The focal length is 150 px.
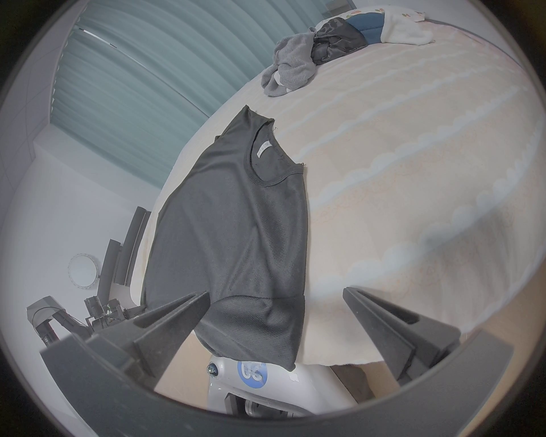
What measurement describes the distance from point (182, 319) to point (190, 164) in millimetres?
675

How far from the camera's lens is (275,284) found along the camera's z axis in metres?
0.120

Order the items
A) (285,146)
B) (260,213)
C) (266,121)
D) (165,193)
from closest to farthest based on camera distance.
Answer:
(260,213)
(285,146)
(266,121)
(165,193)

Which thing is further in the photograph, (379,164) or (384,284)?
(379,164)

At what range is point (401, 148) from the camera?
0.331ft

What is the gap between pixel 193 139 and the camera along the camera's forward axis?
3.293ft

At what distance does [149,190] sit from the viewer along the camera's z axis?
2.002 m

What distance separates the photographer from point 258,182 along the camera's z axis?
19.6cm

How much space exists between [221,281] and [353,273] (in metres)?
0.143

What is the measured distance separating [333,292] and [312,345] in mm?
46

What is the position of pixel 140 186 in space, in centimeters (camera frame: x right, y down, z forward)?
(-216.4, -52.0, 187.6)

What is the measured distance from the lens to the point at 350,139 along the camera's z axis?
0.462 feet

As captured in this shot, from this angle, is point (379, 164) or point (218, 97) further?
point (218, 97)

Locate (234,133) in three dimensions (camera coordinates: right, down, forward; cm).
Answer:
(-9.4, -20.8, 32.5)

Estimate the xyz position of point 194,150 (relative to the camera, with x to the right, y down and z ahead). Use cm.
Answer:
(-41.6, -36.3, 68.9)

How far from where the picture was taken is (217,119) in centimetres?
72.9

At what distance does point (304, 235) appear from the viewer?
0.418ft

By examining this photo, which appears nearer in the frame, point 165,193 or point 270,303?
point 270,303

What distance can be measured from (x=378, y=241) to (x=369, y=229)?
12mm

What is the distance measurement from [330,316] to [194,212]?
305 millimetres

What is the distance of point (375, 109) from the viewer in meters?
0.132

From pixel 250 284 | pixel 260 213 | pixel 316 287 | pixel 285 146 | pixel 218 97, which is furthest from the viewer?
pixel 218 97

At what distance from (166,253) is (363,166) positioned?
0.436m
